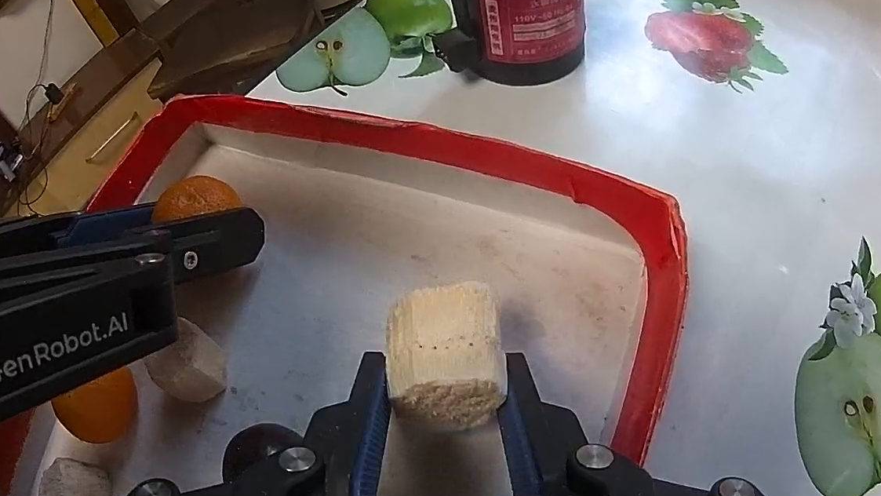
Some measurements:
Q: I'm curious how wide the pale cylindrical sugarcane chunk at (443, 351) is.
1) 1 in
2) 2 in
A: 1)
